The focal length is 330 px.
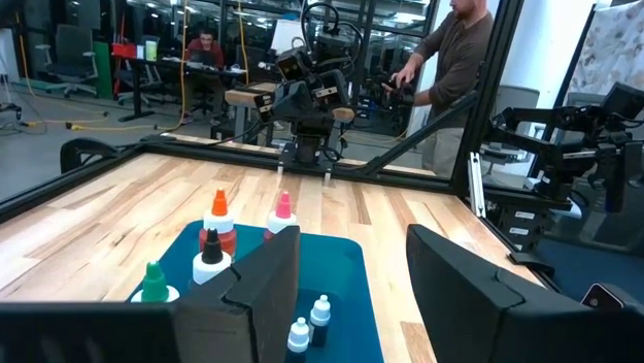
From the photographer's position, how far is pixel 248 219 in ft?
1.73

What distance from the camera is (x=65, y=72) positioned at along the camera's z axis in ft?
14.85

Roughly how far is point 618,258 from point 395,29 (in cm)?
353.3

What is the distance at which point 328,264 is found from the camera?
0.38 meters

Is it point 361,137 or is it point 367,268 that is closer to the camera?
point 367,268

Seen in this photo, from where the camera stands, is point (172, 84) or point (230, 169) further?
point (172, 84)

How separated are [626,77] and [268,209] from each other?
3074 millimetres

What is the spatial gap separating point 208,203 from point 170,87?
177.06 inches

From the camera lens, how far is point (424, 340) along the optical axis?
335mm

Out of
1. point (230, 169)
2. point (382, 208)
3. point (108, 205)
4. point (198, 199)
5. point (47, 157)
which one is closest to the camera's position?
point (108, 205)

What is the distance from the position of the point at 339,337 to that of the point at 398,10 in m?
4.45

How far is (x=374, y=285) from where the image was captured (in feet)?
1.35

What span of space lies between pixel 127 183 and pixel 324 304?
462 millimetres

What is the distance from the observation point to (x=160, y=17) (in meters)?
4.12

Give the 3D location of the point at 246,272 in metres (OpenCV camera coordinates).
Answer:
(-0.016, 0.020, 0.072)

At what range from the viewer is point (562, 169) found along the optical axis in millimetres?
800

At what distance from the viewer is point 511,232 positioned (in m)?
0.82

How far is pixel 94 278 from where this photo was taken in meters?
0.35

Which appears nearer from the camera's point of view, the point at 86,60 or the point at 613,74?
the point at 613,74

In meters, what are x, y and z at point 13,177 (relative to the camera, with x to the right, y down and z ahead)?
(-2.232, -0.025, 2.422)

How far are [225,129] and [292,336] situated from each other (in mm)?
2691

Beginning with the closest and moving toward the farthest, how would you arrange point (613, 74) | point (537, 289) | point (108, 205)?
1. point (537, 289)
2. point (108, 205)
3. point (613, 74)

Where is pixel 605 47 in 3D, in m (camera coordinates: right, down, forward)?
(2.255, -1.061, 2.607)
